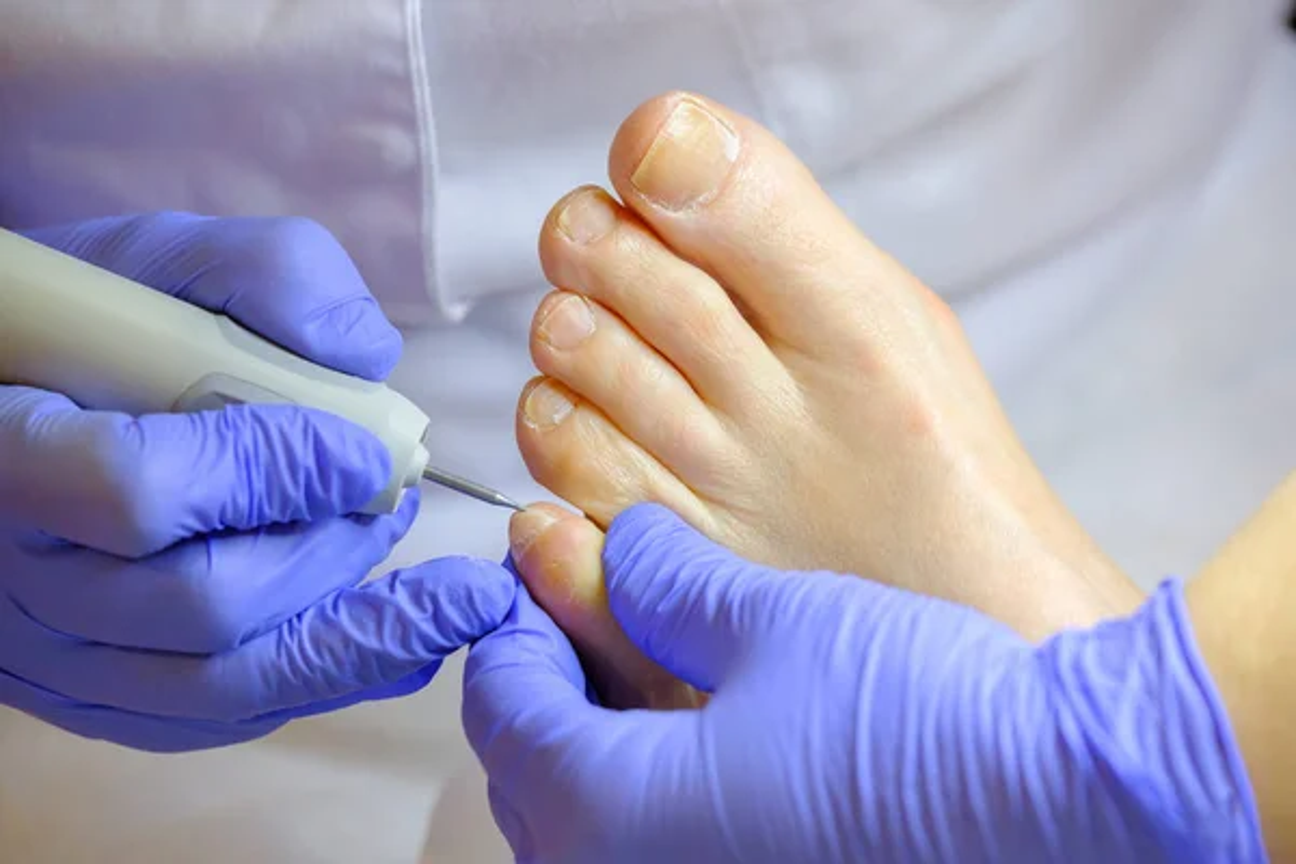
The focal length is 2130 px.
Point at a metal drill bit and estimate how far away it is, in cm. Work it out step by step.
Location: (469, 489)
Endpoints: (424, 471), (525, 508)
Apparent span = sqrt((525 - 424)^2 + (508 - 471)^2) = 108 px
Real span: about 2.3 cm
Distance = focal length * real span / apparent span = 2130 * 2.3 / 108 = 45.4 cm
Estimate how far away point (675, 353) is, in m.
0.511
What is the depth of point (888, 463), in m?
0.502
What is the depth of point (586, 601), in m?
0.470
